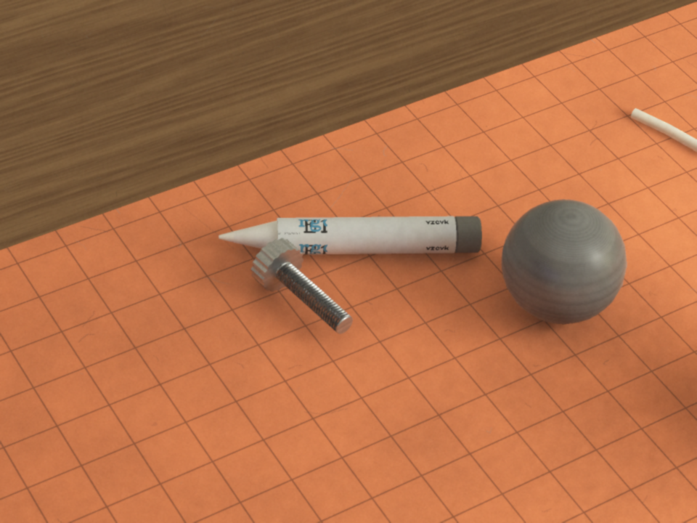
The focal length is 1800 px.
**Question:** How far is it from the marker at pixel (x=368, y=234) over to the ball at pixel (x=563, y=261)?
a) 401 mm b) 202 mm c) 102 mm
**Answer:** c)

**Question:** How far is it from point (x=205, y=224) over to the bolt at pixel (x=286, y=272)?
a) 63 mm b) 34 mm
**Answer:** a)

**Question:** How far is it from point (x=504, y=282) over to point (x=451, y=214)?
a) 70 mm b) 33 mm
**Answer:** a)

